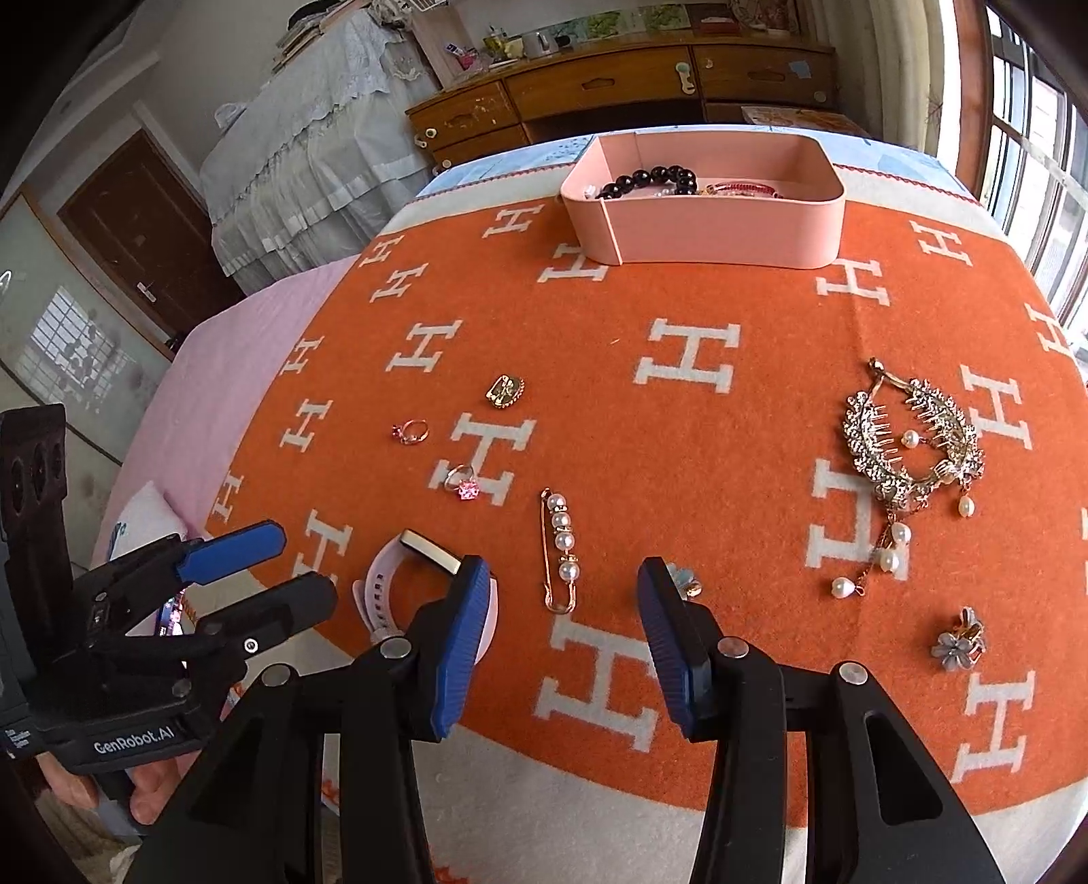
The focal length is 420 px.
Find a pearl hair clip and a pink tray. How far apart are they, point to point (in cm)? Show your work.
Pearl hair clip: at (553, 504), depth ≈ 17.2 cm
Pink tray: at (795, 228), depth ≈ 17.1 cm
Offset in the image plane ≈ 19.3 cm
Depth offset = 17.2 - 17.1 = 0.1 cm
Distance = √(offset in the image plane² + depth offset²) = √(19.3² + 0.1²) = 19.3 cm
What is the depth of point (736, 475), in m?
0.156
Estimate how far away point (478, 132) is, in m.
0.901
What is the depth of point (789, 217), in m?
0.166
